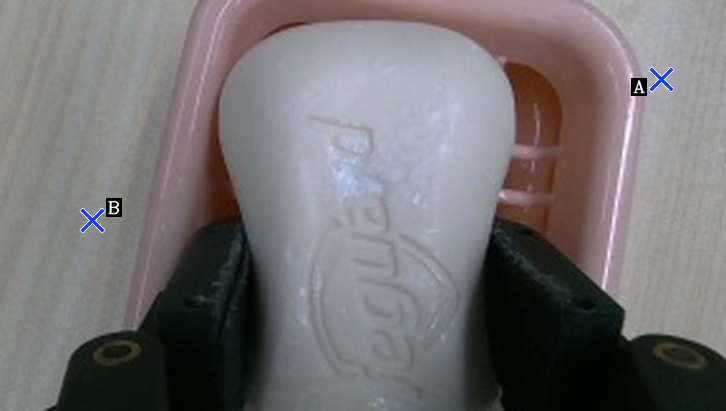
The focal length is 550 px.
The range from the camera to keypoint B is 12 centimeters.
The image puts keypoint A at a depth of 14 centimeters.
